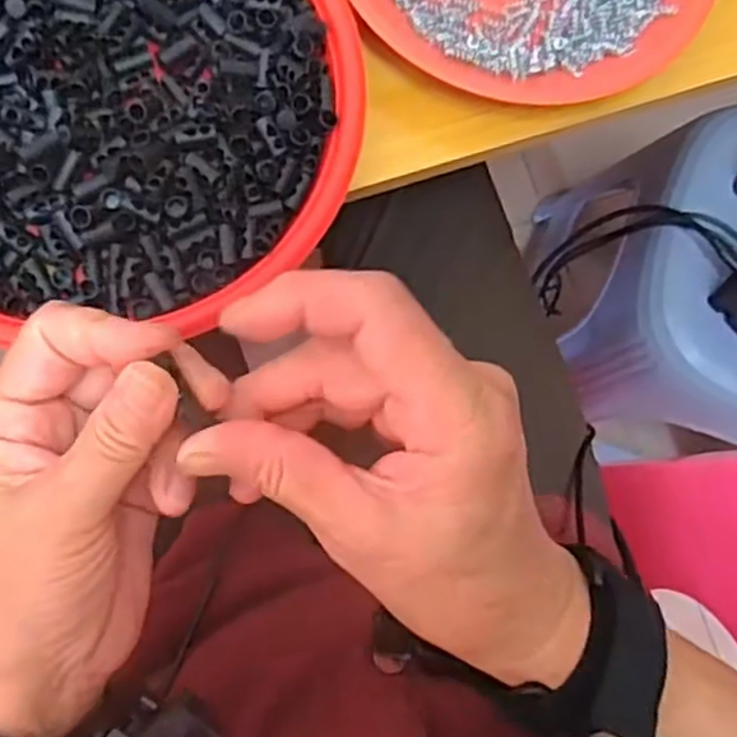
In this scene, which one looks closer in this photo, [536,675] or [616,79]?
[536,675]

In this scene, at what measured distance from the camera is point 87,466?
219mm

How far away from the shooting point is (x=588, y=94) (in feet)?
1.308

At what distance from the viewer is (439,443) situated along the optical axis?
214 millimetres

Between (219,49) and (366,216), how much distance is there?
0.161 metres

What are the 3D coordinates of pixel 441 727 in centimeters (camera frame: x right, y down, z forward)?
(2.7, 13.6, 30.1)

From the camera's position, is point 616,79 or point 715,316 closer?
point 616,79

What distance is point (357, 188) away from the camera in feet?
1.348

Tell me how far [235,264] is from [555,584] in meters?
0.189

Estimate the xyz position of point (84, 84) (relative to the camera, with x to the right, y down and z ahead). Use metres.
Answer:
(-0.128, -0.127, 0.353)

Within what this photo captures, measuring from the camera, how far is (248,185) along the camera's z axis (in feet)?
1.164

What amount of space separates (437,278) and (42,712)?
0.339 metres

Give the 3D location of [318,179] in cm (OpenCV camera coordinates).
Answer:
(-2.4, -8.4, 35.8)

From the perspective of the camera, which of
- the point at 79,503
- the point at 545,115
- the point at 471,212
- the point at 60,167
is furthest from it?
the point at 471,212

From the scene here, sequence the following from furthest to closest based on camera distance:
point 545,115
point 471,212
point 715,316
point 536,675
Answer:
point 715,316 → point 471,212 → point 545,115 → point 536,675

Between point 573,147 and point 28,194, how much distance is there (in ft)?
2.441

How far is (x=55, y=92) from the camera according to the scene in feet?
1.138

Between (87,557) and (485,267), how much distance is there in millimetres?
339

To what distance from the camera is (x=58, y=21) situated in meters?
0.349

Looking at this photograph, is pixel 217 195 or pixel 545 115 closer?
pixel 217 195

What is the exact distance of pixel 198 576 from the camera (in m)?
0.391

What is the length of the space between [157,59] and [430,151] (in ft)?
0.459

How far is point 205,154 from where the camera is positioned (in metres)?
0.351
